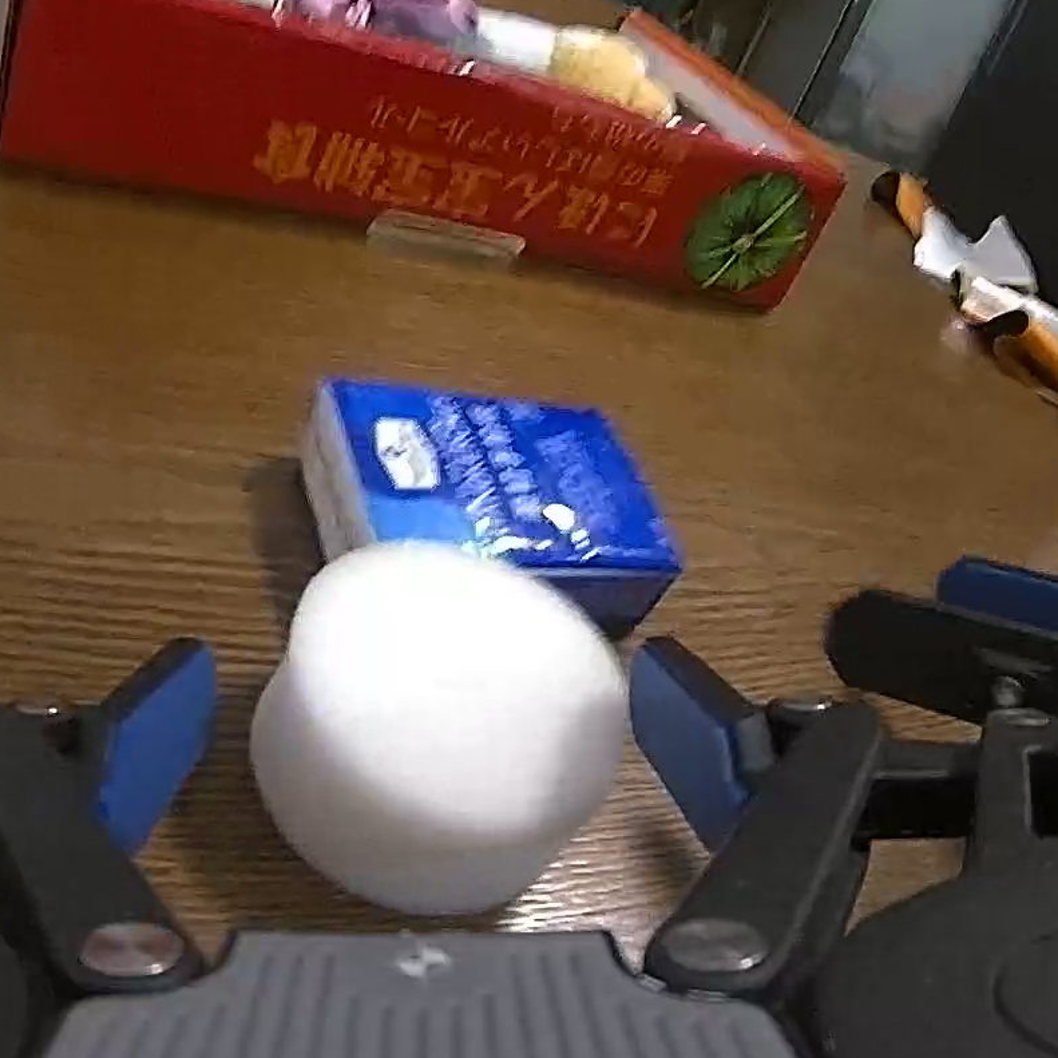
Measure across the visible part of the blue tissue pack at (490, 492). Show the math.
True size ≈ 8.4 cm
Endpoints: (301, 441), (673, 541)
Size in pixels = √((673 − 301)² + (541 − 441)²) = 385 px
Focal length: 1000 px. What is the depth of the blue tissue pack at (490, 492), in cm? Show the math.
Distance = focal length × true size / size in pixels = 1000 × 8.4 / 385 = 21.8 cm
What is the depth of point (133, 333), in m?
0.249
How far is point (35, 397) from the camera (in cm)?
21.5
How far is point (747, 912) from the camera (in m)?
0.063
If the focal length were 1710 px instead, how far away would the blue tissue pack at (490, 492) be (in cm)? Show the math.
Distance = focal length × true size / size in pixels = 1710 × 8.4 / 385 = 37.3 cm
